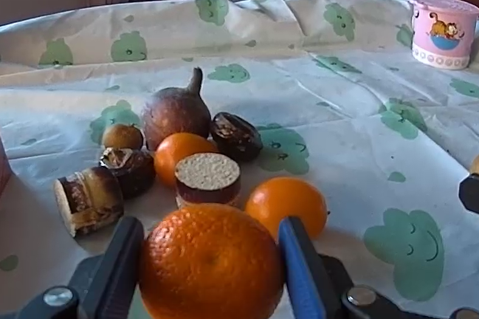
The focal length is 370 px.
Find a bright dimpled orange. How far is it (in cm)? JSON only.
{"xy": [212, 279], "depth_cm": 9.5}
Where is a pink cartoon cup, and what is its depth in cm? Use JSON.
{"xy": [445, 24], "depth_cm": 38.3}
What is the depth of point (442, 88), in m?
0.351
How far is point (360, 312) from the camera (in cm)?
7.0
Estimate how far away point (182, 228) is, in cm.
10.6
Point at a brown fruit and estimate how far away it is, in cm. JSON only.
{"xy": [175, 109], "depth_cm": 23.3}
